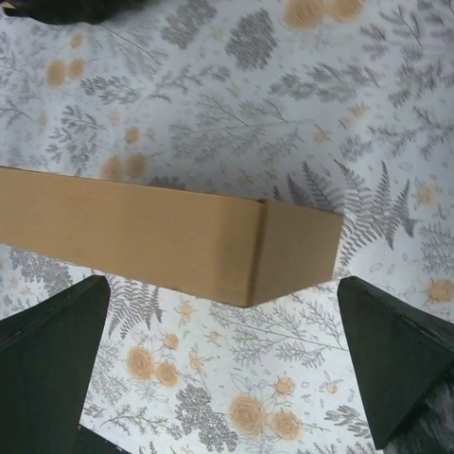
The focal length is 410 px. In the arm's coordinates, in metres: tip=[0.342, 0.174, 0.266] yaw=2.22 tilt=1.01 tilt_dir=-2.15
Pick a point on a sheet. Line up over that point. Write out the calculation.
Sheet: pixel (417, 115)
Where the gripper would land: (357, 263)
Error right in the image ≈ 0.053 m
Error up in the image ≈ 0.126 m
Image right, in the arm's axes = (cos(yaw), sin(yaw)) = (cos(2.22), sin(2.22)) = (-0.605, 0.797)
Image up, in the arm's axes = (-sin(yaw), cos(yaw)) = (-0.797, -0.605)
Move = error right × image right + error up × image up = 0.053 × (-0.605, 0.797) + 0.126 × (-0.797, -0.605) = (-0.132, -0.034) m
Target = tip + move = (0.342, 0.174) + (-0.132, -0.034) = (0.210, 0.140) m
Distance to move = √((-0.132)² + (-0.034)²) = 0.136 m
Lined up before the move (within 0.02 m)? 0.136 ≥ 0.02, so no
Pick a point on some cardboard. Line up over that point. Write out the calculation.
Cardboard: pixel (236, 251)
Where the gripper would land: (357, 263)
Error right in the image ≈ -0.030 m
Error up in the image ≈ 0.012 m
Image right, in the arm's axes = (cos(yaw), sin(yaw)) = (cos(2.22), sin(2.22)) = (-0.605, 0.797)
Image up, in the arm's axes = (-sin(yaw), cos(yaw)) = (-0.797, -0.605)
Move = error right × image right + error up × image up = -0.030 × (-0.605, 0.797) + 0.012 × (-0.797, -0.605) = (0.009, -0.031) m
Target = tip + move = (0.342, 0.174) + (0.009, -0.031) = (0.351, 0.143) m
Distance to move = √(0.009² + (-0.031)²) = 0.032 m
Lined up before the move (within 0.02 m)? 0.032 ≥ 0.02, so no
